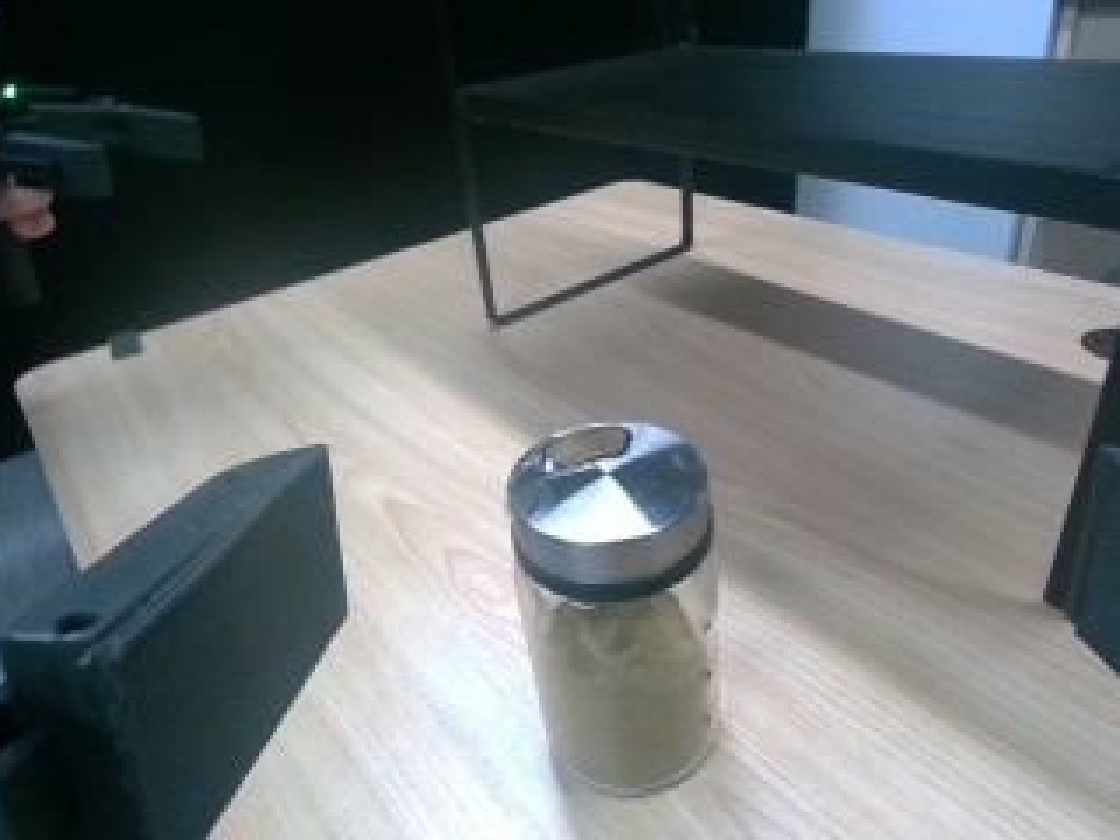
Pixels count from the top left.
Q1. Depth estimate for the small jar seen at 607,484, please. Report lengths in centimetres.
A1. 25.4 cm

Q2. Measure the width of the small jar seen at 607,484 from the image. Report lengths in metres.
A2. 0.068 m

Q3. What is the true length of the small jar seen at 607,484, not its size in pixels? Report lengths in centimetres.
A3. 14.1 cm

